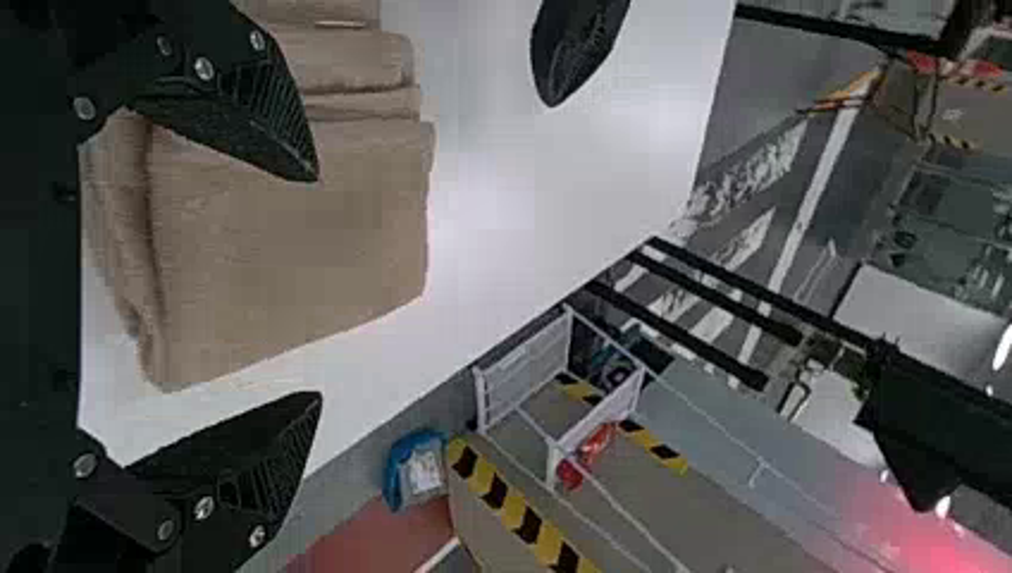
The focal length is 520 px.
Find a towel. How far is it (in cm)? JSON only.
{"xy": [251, 261], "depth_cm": 27.7}
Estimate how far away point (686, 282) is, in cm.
235.7
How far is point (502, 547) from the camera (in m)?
2.206
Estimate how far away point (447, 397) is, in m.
2.056
